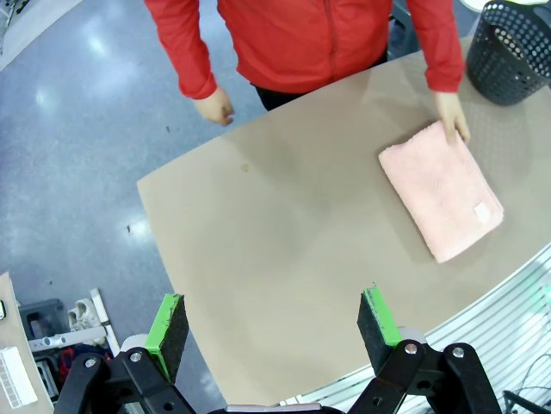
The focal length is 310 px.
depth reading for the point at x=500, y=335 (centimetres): 67
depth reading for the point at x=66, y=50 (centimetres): 209
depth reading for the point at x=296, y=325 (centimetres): 62
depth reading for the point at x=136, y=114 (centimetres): 182
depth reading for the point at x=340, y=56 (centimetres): 63
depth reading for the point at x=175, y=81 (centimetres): 182
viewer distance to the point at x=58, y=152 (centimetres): 187
